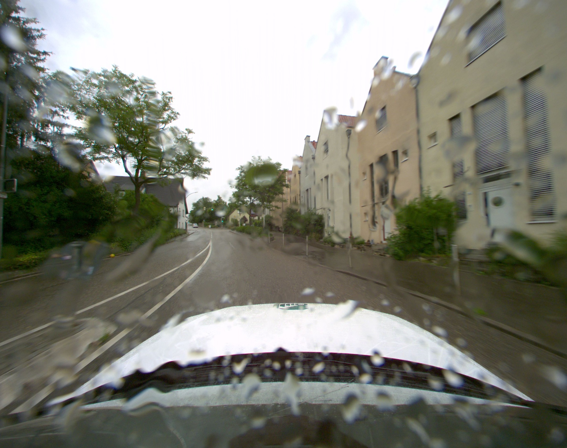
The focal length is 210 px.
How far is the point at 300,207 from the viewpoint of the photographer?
24.6 meters

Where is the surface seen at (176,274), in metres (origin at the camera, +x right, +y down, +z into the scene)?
(-3.69, 1.68, 7.04)

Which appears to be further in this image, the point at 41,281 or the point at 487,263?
the point at 41,281

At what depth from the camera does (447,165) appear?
814cm

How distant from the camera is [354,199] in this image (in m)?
14.2

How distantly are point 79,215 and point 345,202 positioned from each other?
17428 mm

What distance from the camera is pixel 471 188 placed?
24.0 ft

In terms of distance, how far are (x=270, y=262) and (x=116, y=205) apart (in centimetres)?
1351

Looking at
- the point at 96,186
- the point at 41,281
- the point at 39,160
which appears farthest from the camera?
the point at 96,186

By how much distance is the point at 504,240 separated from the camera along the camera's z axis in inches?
208

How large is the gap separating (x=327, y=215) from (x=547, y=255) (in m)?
12.9

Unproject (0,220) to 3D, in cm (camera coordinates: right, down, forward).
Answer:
(-1280, -11, 947)

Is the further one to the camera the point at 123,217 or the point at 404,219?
the point at 123,217

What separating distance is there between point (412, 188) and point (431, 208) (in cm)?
252

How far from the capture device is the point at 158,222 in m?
28.8

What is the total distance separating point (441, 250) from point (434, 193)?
8.18 feet

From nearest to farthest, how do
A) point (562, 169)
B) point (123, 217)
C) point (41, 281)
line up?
point (562, 169)
point (41, 281)
point (123, 217)

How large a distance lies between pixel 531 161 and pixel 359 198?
341 inches

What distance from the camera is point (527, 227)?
587 centimetres

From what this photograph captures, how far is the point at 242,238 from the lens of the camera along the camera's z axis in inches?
873

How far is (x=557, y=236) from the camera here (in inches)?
183

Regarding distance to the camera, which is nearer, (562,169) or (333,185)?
(562,169)

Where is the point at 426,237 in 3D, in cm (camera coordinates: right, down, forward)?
(496, 53, 760)
